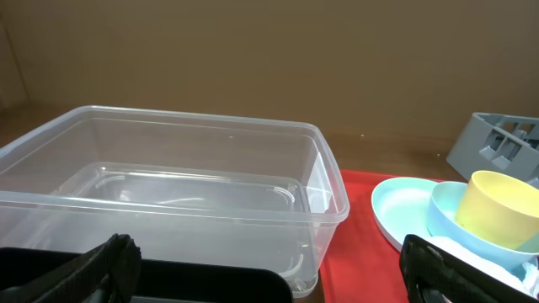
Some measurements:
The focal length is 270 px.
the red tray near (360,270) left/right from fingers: right 10.0 cm
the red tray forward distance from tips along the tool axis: 14.1 cm
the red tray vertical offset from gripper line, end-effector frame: down 17.7 cm
